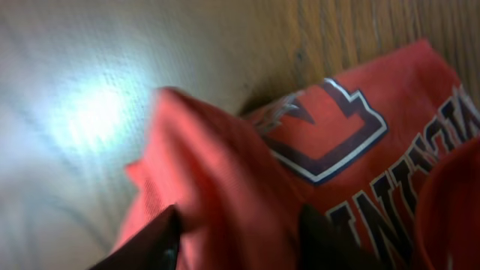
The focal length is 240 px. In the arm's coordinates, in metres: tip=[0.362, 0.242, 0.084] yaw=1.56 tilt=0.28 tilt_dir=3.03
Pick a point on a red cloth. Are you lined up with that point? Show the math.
Red cloth: pixel (358, 134)
Spot straight below the gripper: (237, 223)
Gap right in the image ≈ 0.062 m
Gap up in the image ≈ 0.031 m
Image right, in the arm's axes = (cos(yaw), sin(yaw)) = (cos(1.56), sin(1.56)) = (0.011, 1.000)
Image up, in the arm's axes = (-sin(yaw), cos(yaw)) = (-1.000, 0.011)
Move = gap right · image right + gap up · image up = 0.062 · (0.011, 1.000) + 0.031 · (-1.000, 0.011) = (-0.030, 0.062) m
Goal = tip + move = (0.362, 0.242) + (-0.030, 0.062) = (0.332, 0.304) m
Length of the move = √((-0.030)² + 0.062²) = 0.069 m
Lined up (within 0.02 m)? 0.069 ≥ 0.02, so no
